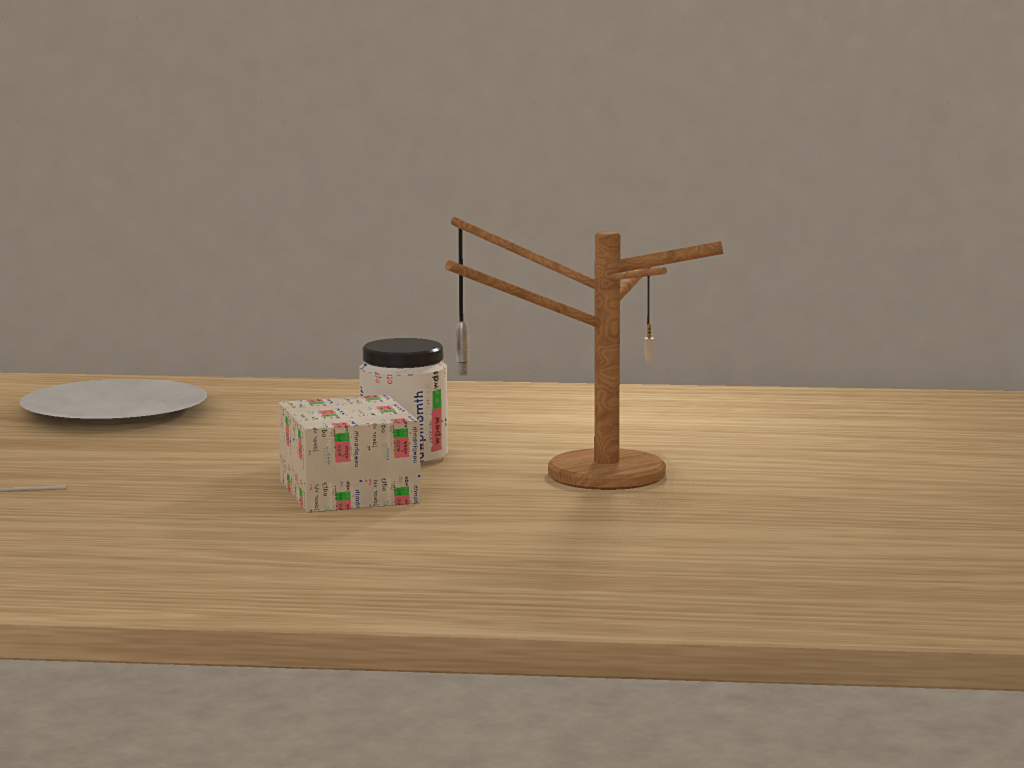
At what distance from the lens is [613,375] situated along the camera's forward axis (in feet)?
6.995

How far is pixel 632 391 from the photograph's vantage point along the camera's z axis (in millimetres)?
2521

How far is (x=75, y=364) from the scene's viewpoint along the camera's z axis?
19.343 ft

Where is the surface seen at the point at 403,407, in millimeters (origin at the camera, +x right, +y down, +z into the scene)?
(-101, 22, 2179)

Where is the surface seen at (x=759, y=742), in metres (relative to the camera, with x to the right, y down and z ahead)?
(0.361, 0.523, 3.414)

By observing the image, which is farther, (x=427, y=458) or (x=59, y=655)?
(x=427, y=458)

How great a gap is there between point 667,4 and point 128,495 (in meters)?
3.731

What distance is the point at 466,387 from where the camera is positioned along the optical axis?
2.544 metres

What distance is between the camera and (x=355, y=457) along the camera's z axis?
204.2 cm

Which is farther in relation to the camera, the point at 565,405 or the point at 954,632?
the point at 565,405

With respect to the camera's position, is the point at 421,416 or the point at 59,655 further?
the point at 421,416

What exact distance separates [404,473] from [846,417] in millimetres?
552

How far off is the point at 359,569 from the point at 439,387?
360 millimetres

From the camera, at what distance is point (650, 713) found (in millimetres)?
3536

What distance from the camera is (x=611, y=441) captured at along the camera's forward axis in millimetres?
2144

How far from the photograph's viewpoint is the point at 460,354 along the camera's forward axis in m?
2.231

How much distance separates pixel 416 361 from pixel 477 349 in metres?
3.650

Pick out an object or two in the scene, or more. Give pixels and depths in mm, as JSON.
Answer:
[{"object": "box", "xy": [349, 453], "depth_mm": 2040}, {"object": "plate", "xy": [113, 400], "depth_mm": 2470}]
